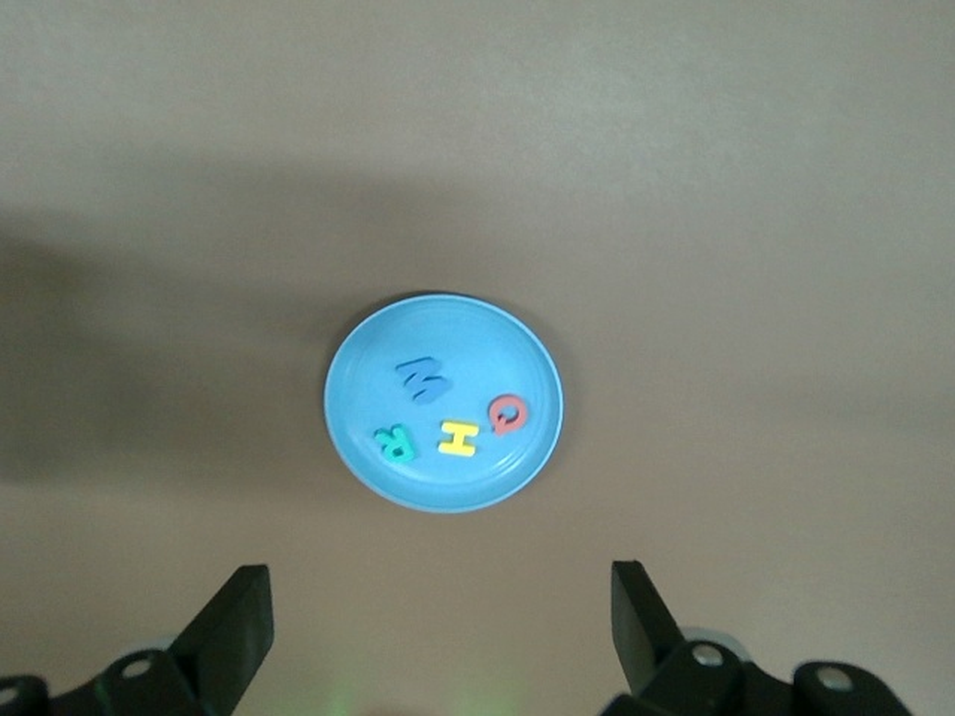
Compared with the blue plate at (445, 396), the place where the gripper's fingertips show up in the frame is lower.
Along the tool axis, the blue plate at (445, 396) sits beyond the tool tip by 13 inches.
